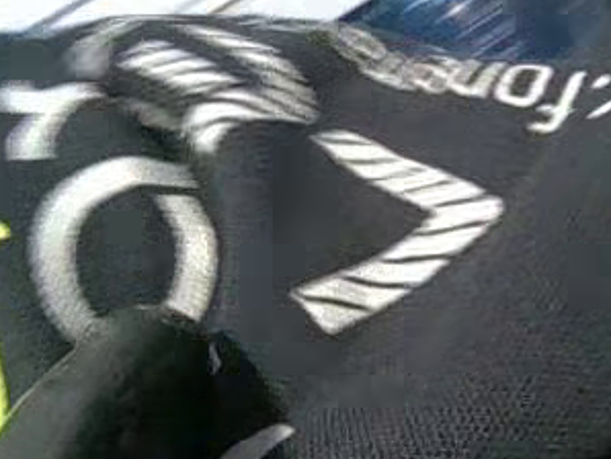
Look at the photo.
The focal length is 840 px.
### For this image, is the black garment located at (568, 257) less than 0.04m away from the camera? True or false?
false

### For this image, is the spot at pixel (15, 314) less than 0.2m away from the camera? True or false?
true

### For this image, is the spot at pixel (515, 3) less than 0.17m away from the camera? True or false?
false

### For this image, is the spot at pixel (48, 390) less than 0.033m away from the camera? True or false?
false

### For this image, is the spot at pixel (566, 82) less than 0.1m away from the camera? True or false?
false

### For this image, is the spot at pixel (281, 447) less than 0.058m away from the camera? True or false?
false

